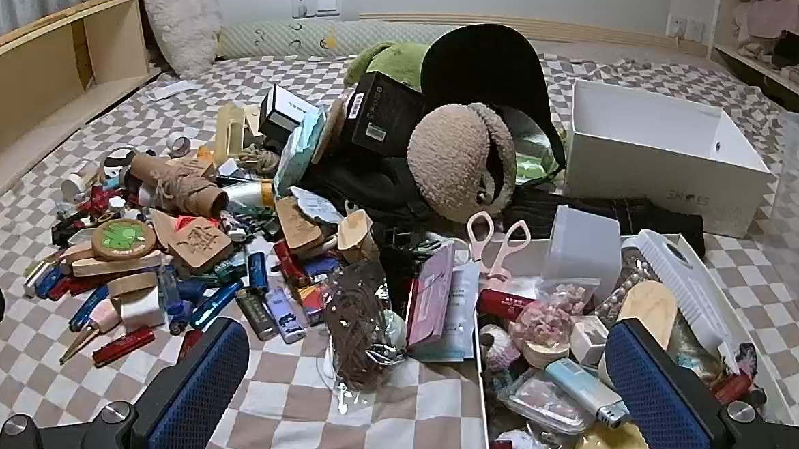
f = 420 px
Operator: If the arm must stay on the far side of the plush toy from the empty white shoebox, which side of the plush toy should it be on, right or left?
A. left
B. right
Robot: A
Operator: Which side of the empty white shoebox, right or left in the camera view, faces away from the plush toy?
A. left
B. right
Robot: B
